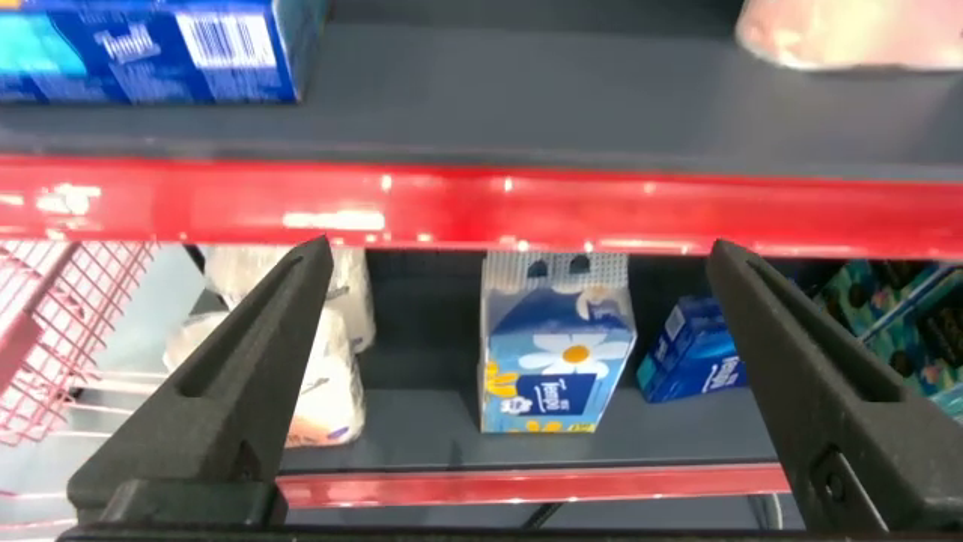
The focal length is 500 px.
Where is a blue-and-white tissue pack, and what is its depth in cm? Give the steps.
Pixel: (557, 303)
Edge pixels: (482, 341), (634, 341)
Span in the image = 634 − 482 = 152 px
Actual span ≈ 13.8 cm
Depth = focal length × actual span / span in the image = 500 × 13.8 / 152 = 45.4 cm
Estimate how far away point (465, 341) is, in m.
0.67
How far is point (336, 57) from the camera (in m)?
0.30
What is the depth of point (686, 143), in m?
0.26
